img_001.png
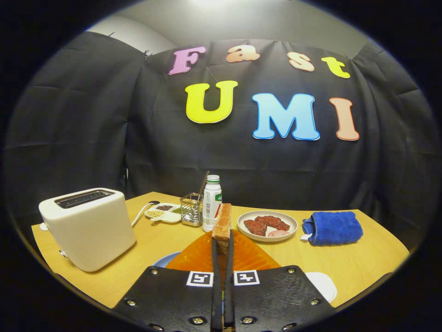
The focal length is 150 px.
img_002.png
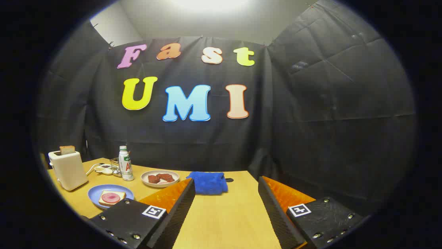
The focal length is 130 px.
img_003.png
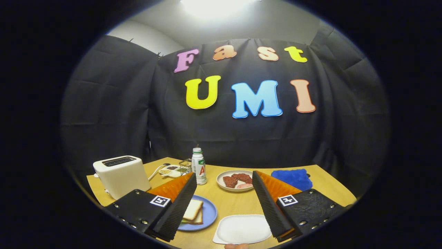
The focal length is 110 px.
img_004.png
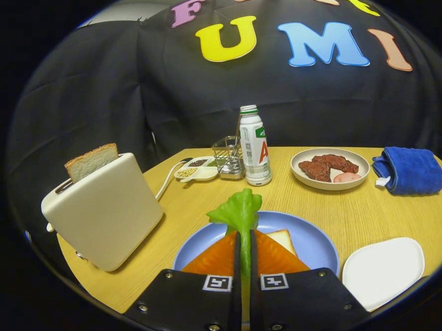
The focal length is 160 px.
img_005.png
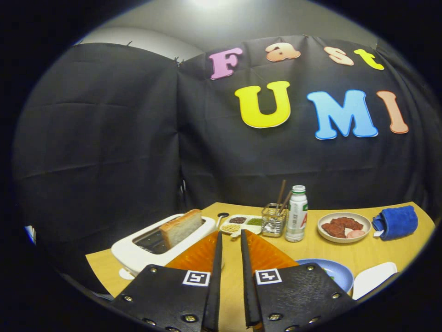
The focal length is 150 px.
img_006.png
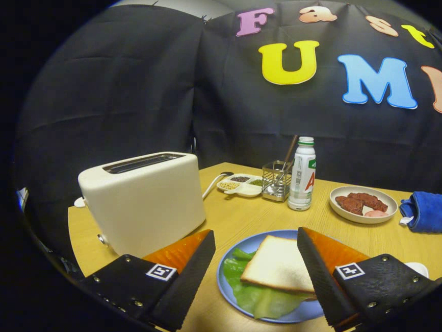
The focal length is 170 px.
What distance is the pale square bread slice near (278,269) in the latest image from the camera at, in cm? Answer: approx. 16 cm
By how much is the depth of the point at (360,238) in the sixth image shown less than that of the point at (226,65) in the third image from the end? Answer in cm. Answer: 40 cm
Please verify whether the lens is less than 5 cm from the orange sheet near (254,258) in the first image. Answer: nope
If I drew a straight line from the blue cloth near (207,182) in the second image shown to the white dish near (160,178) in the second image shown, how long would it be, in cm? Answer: approx. 28 cm
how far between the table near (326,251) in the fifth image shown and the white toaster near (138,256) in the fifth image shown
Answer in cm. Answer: approx. 44 cm
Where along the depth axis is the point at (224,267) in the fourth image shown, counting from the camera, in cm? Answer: approx. 8 cm
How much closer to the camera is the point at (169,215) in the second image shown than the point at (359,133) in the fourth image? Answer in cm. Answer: 41 cm
